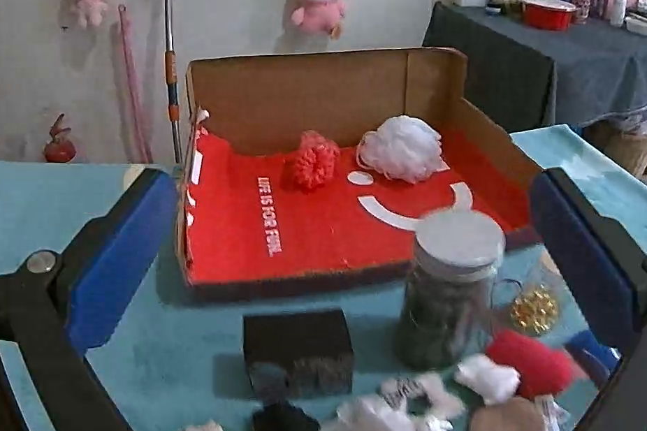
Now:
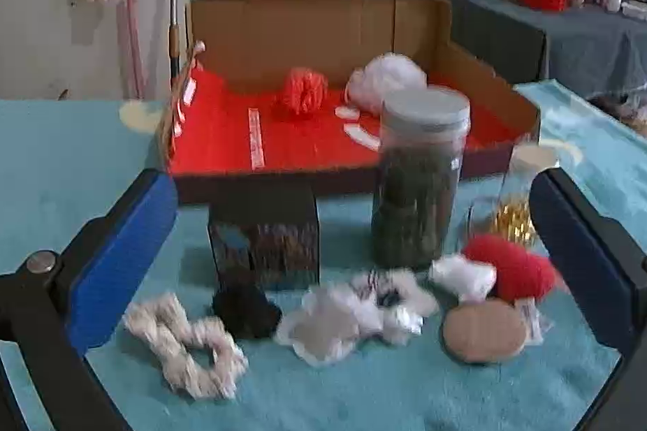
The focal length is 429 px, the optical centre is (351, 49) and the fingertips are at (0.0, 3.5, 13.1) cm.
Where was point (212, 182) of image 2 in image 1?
[232, 285]
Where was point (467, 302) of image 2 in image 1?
[493, 405]
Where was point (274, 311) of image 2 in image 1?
[312, 425]
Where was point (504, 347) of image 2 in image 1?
out of view
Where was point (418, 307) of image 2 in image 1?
[447, 412]
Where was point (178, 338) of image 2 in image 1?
out of view
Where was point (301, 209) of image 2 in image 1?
[334, 337]
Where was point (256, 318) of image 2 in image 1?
out of view
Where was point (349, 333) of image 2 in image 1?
out of view
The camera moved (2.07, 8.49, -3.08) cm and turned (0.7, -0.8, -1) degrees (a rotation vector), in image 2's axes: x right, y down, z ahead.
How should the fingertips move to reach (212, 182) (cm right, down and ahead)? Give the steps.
Same point in image 1: (232, 285)
Lens distortion: too large to triangulate
Depth by eye ≈ 32.8 cm
Right of the camera ≈ -11.4 cm
Down from the camera ≈ 11.0 cm
Offset = (right, down, depth) - fingertips = (-11.4, 11.0, 32.8) - (0.0, 3.5, 13.1) = (-11.4, 7.5, 19.7) cm
Between the fingers? no
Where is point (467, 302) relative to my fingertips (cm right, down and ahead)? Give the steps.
Same point in image 1: (493, 405)
Lens distortion: too large to triangulate
Depth by eye ≈ 23.2 cm
Right of the camera ≈ 7.4 cm
Down from the camera ≈ 16.1 cm
Offset = (right, down, depth) - fingertips = (7.4, 16.1, 23.2) - (0.0, 3.5, 13.1) = (7.4, 12.6, 10.1) cm
Between the fingers? no
